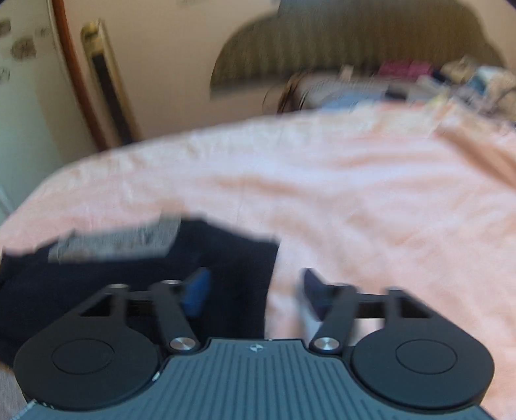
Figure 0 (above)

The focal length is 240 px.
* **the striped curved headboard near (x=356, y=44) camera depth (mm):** 912
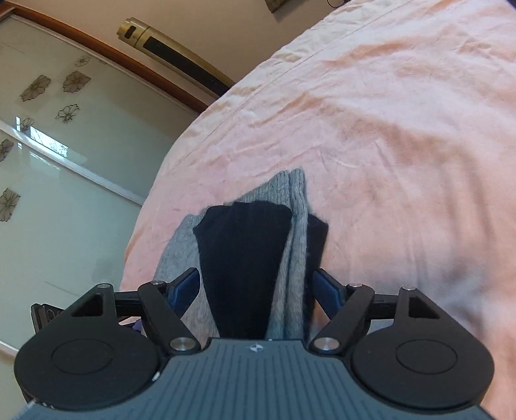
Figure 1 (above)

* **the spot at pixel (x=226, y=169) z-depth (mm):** 344
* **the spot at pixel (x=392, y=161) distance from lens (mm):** 148
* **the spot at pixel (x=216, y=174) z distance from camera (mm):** 362
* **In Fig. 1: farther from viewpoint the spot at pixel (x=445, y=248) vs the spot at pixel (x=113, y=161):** spot at pixel (x=113, y=161)
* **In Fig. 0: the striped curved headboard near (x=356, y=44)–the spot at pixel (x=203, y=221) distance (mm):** 1184
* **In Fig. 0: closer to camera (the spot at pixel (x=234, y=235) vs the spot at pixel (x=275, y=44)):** spot at pixel (x=234, y=235)
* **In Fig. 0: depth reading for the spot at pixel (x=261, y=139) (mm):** 379
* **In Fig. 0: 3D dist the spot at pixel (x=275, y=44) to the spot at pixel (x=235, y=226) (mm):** 1059
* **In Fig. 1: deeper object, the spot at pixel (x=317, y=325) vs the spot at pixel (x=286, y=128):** spot at pixel (x=286, y=128)
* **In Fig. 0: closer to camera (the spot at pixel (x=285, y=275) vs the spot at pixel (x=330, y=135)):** spot at pixel (x=285, y=275)
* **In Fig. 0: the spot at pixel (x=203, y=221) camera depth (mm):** 238
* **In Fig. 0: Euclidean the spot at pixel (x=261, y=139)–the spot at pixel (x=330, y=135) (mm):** 108
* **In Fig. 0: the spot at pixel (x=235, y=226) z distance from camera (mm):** 234
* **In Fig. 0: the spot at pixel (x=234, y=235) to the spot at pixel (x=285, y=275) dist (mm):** 62
